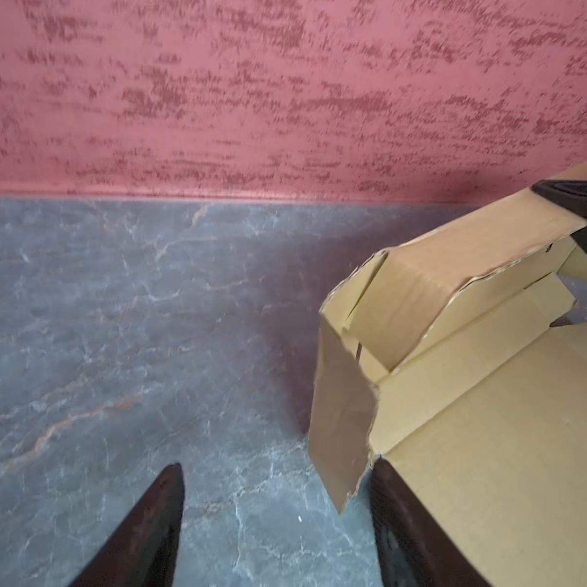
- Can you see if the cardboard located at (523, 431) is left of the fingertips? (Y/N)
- N
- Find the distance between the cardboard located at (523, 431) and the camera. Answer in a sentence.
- By my estimate, the cardboard located at (523, 431) is 31.3 cm from the camera.
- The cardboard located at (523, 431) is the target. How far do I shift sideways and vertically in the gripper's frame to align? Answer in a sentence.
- The sideways and vertical offset from the gripper's axis to the cardboard located at (523, 431) is 23.4 cm right and 16.5 cm down.
